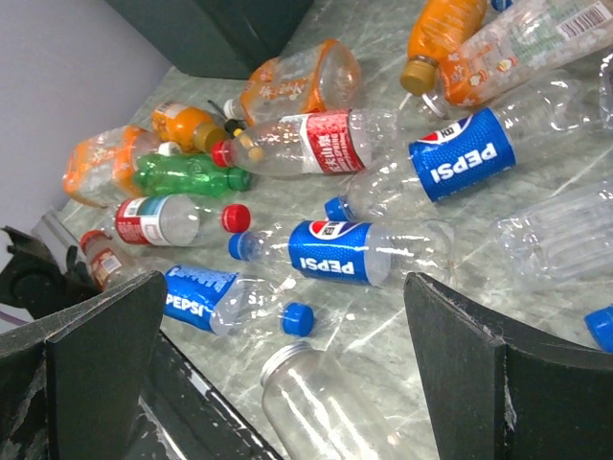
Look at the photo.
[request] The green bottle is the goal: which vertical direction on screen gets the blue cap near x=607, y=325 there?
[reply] Up
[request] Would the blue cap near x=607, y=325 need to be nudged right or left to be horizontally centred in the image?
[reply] Left
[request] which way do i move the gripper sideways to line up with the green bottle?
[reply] Left
